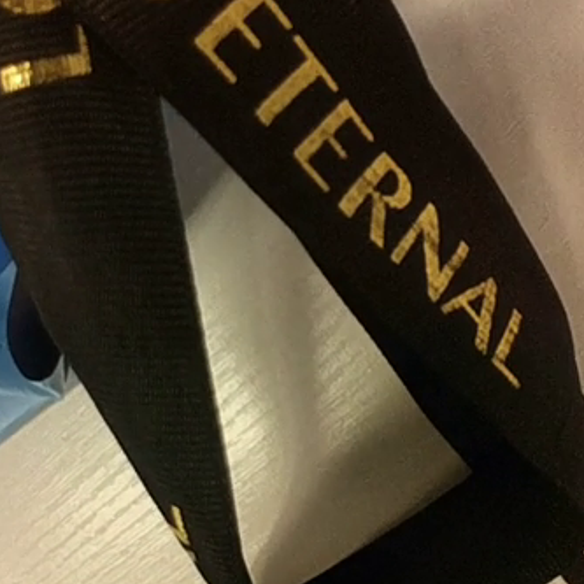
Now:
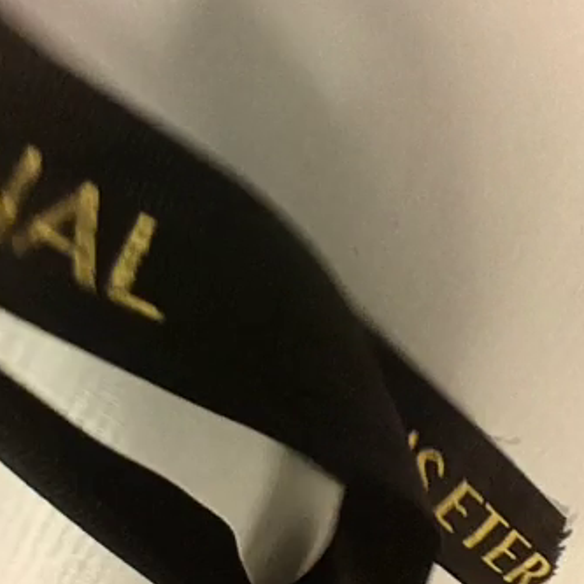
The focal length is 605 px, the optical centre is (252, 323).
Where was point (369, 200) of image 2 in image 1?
out of view
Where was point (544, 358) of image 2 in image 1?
out of view
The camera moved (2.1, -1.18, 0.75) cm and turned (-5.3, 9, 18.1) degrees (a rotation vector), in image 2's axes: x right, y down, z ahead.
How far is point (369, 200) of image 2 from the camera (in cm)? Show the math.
In image 1: out of view, so can't triangulate
Estimated depth: about 9.8 cm
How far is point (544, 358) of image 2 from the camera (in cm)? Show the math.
In image 1: out of view, so can't triangulate
Estimated depth: about 10.3 cm
